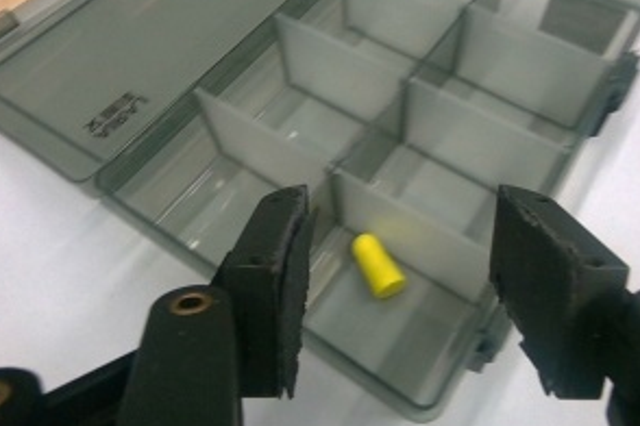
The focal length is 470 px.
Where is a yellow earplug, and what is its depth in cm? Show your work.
Position in the image: (382, 272)
Opposite edges: (363, 236), (393, 294)
Size in pixels = sqrt((393 - 363)^2 + (294 - 236)^2) = 65 px
Physical size: about 2.4 cm
Depth = focal length * physical size / size in pixels = 470 * 2.4 / 65 = 17.4 cm
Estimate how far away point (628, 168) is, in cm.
21.0
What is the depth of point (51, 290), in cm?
18.1
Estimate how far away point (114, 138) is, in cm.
19.4
